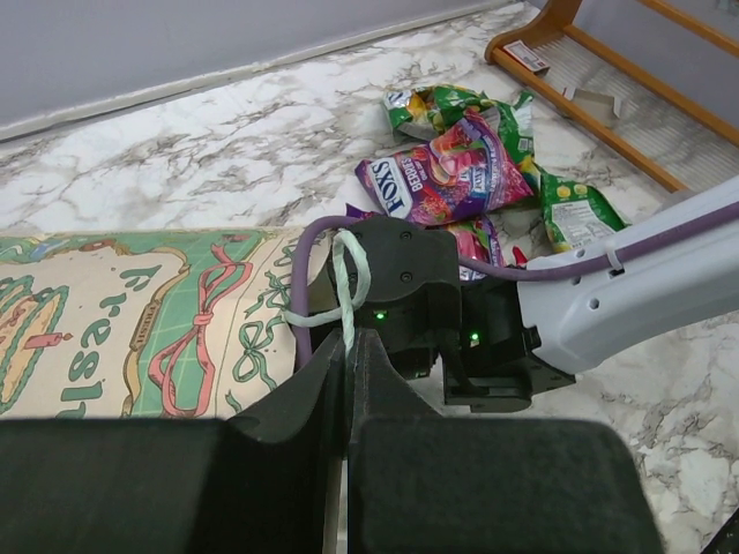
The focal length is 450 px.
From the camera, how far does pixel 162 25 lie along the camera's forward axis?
21.56 inches

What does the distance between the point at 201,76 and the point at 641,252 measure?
0.59m

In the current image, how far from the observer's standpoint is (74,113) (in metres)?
0.55

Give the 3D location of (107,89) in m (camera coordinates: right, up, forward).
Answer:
(-0.335, 0.245, 0.565)

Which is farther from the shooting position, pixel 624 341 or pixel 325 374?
pixel 624 341

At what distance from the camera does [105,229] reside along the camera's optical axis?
1.499 feet

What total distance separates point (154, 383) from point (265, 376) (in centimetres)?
4.4

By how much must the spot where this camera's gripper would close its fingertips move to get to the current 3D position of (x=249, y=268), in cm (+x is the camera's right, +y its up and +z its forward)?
(-5.0, 2.5, 6.0)

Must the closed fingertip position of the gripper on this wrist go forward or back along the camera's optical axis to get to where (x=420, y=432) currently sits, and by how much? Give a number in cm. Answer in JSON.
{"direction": "back", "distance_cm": 11.6}

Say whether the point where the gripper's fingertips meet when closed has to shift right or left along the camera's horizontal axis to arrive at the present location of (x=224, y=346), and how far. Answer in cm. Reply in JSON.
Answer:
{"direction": "left", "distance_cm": 5.4}

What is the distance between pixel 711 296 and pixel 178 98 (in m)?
0.60

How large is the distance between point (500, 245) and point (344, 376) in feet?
1.39

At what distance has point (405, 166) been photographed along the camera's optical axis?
18.64 inches

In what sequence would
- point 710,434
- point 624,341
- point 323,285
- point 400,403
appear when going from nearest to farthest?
point 400,403
point 323,285
point 624,341
point 710,434

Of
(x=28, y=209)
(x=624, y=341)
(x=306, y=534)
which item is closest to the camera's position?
(x=306, y=534)

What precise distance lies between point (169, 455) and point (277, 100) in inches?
24.70

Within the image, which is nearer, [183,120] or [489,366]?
[489,366]

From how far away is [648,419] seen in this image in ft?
1.31

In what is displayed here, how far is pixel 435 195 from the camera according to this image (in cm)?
44.2

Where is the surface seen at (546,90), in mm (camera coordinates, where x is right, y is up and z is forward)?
(241, 269, 627)

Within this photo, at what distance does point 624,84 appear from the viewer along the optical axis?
2.246 feet

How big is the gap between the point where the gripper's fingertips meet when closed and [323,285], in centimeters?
6.9

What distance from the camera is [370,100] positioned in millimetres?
613

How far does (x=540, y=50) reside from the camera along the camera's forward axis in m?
0.71

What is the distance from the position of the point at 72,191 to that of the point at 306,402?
20.34 inches

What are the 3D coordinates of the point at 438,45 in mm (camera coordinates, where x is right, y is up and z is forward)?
(102, 375, 710)

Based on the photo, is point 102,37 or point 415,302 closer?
point 415,302
